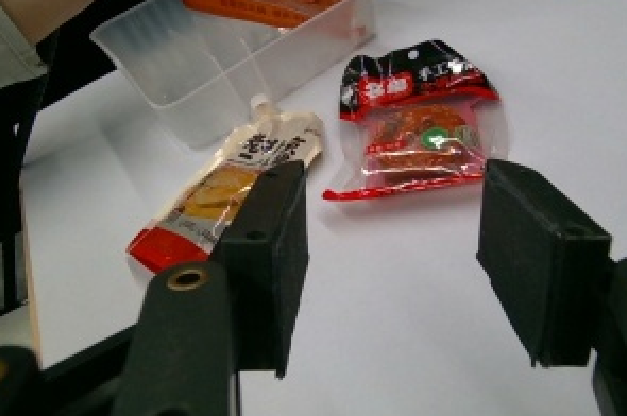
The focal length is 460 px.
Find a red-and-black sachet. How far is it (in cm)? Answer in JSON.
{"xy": [417, 122], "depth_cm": 29.8}
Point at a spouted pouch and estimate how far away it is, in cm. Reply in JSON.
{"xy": [226, 189], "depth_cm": 30.8}
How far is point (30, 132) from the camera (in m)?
0.519
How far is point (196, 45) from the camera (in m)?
0.475
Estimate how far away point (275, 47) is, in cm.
38.6
